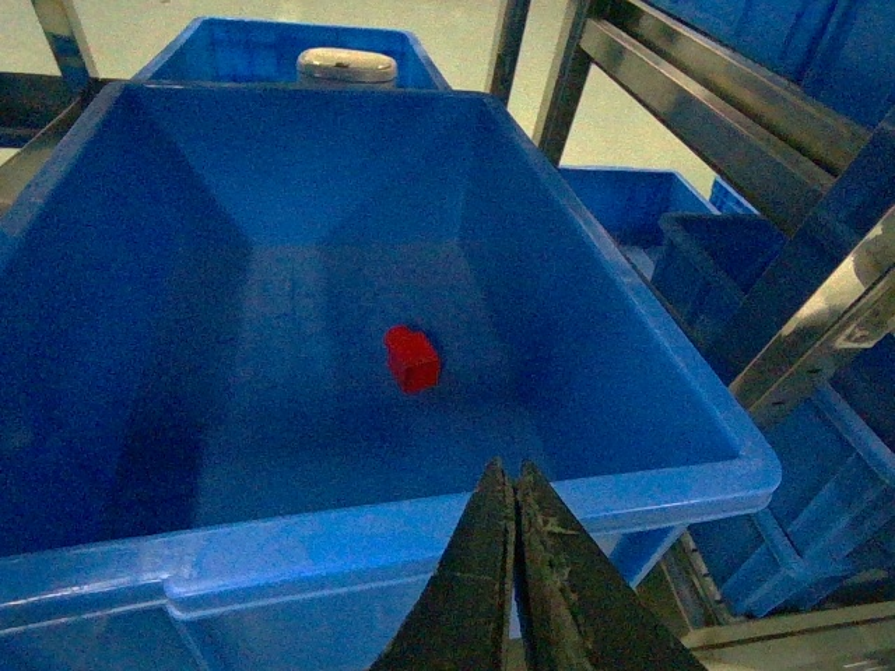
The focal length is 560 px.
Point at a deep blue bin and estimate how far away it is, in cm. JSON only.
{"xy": [216, 49], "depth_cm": 83.4}
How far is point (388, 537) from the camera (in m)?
0.18
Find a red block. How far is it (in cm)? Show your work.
Position in the image: (414, 364)
Edge pixels: (394, 327), (428, 388)
Size in pixels = √((428 − 394)² + (388 − 327)²) = 70 px
Actual size ≈ 6.0 cm
Distance from the camera = focal length × actual size / size in pixels = 560 × 6.0 / 70 = 48.0 cm
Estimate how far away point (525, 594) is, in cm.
8.5
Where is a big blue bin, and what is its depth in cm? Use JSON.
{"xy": [213, 271], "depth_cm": 57.3}
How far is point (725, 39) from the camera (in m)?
0.75
